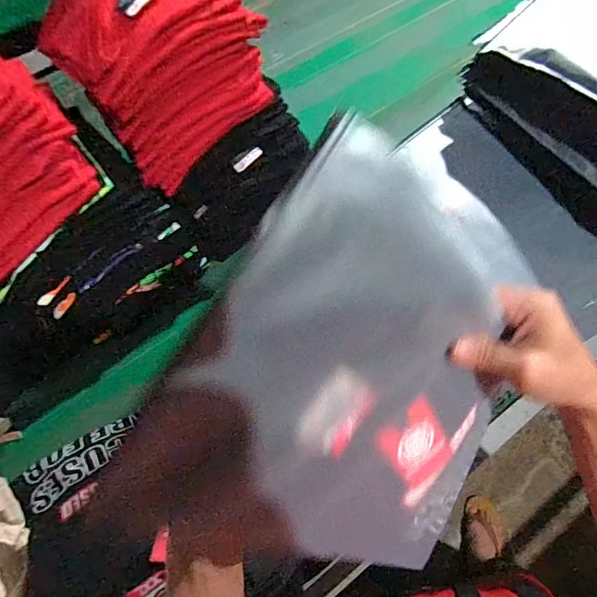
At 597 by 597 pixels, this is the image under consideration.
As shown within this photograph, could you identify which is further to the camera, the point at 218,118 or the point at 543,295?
the point at 218,118

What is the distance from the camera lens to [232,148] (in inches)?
27.71

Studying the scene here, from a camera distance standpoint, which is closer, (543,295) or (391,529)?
(543,295)

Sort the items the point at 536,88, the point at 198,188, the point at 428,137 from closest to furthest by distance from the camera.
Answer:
the point at 536,88
the point at 428,137
the point at 198,188

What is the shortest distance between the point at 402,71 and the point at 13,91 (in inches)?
32.41

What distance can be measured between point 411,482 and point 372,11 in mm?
1251

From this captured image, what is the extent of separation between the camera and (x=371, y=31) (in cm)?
115.1

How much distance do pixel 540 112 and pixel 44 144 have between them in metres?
0.59

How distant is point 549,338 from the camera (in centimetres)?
27.5

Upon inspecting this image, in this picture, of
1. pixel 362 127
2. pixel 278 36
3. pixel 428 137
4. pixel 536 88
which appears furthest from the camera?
pixel 278 36

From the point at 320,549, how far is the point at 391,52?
1115 millimetres

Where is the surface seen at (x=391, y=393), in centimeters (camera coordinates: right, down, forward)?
(6.6, 6.7, 27.9)

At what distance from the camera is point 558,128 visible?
527mm

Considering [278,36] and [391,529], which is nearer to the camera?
[391,529]

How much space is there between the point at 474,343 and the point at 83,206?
0.51m

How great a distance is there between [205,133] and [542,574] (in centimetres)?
146.3

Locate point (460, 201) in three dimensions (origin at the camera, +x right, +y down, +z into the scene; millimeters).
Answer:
(222, -125, 564)

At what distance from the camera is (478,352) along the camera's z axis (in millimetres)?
285

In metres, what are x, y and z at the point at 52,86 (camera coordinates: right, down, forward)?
(-0.366, -0.314, 0.766)

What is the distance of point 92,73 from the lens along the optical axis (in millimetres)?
573

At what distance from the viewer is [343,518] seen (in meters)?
0.31

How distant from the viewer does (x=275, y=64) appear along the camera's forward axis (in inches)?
46.14

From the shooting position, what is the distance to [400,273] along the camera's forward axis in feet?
0.79
